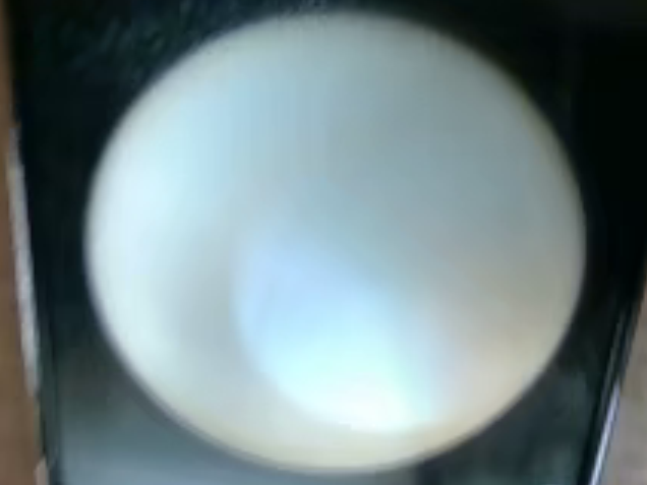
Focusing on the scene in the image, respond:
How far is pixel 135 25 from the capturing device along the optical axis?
4.21 inches

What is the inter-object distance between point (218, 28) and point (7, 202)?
0.04 meters

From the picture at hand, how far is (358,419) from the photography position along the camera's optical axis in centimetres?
12.3

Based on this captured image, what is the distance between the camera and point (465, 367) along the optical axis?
0.12 metres

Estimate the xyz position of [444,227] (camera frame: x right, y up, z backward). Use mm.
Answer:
(14, 2, -113)

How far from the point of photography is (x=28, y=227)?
4.67 inches

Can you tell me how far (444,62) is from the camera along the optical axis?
0.11 metres

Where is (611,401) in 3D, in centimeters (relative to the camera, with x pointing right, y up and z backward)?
(3.7, -2.0, -12.5)

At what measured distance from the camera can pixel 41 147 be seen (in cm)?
11.3

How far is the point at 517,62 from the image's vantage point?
0.11 metres

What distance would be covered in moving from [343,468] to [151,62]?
0.06 m

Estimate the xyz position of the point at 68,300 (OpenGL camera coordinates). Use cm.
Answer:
(-3.1, -0.7, -12.0)

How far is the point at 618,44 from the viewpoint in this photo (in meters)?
0.11

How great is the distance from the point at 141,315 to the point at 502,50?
51 mm

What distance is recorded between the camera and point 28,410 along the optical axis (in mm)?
131

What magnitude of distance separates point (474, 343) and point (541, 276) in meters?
0.01

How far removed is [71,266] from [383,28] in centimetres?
4.6

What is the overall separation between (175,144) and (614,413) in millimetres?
65
